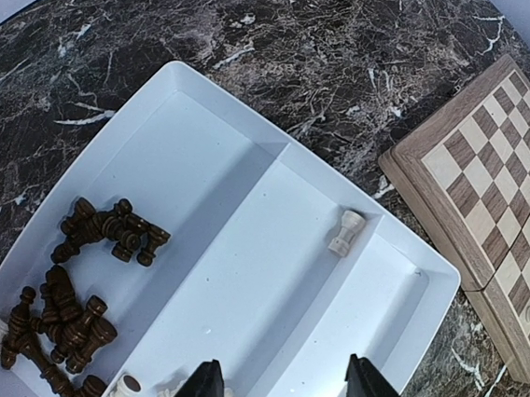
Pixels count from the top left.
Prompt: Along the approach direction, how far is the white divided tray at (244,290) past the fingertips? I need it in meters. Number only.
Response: 0.107

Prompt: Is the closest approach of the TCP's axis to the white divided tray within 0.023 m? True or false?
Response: false

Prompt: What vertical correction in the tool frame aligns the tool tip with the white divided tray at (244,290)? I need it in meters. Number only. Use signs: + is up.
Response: -0.051

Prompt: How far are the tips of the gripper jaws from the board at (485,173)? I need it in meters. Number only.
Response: 0.263

